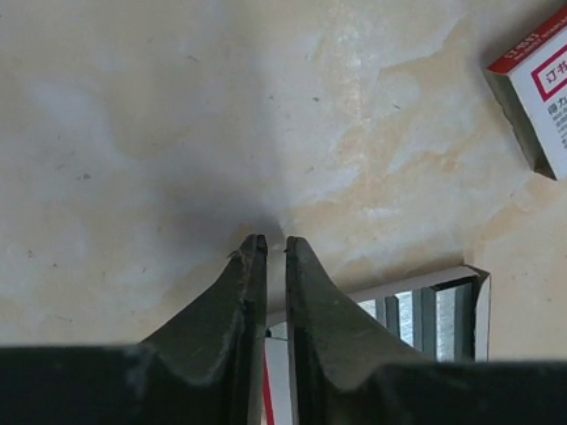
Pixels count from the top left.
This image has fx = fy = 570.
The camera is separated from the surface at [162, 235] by 14.5 cm.
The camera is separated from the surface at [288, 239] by 15.0 cm.
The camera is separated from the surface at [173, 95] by 13.4 cm.
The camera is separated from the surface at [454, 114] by 15.7 cm.
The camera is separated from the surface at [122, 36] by 12.6 cm.
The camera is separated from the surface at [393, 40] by 14.5 cm.
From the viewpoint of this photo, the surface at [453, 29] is 14.8 cm away.
